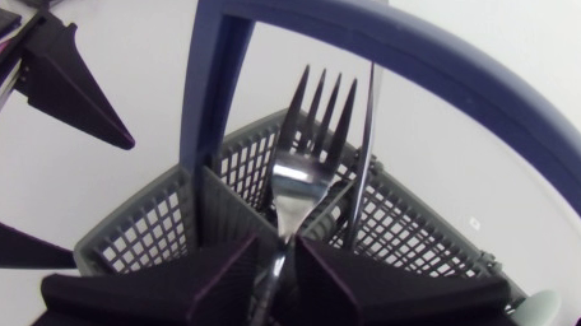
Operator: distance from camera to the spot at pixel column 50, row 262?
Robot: 84 mm
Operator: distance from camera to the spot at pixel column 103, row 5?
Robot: 489 mm
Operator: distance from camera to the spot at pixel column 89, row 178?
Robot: 233 mm
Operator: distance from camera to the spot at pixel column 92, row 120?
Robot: 134 mm
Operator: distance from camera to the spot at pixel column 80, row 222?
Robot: 204 mm
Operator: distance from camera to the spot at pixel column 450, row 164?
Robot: 383 mm
